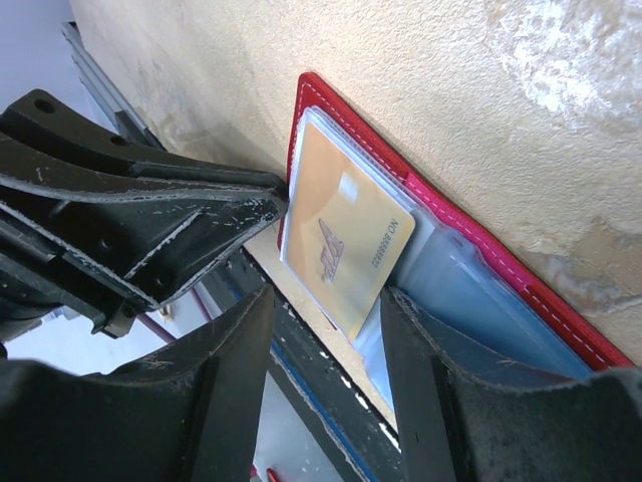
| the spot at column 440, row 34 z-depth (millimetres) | 93 |
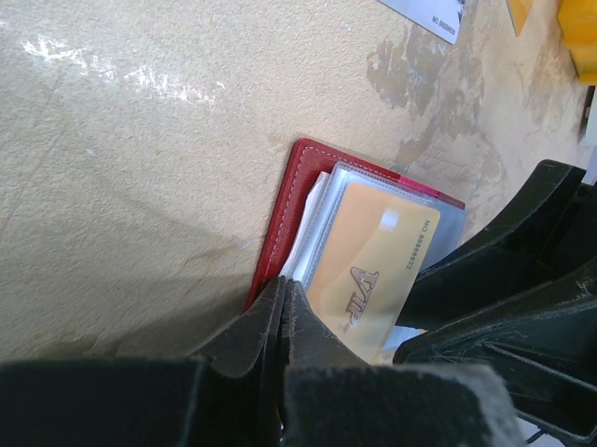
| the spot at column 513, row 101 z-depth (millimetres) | 279 |
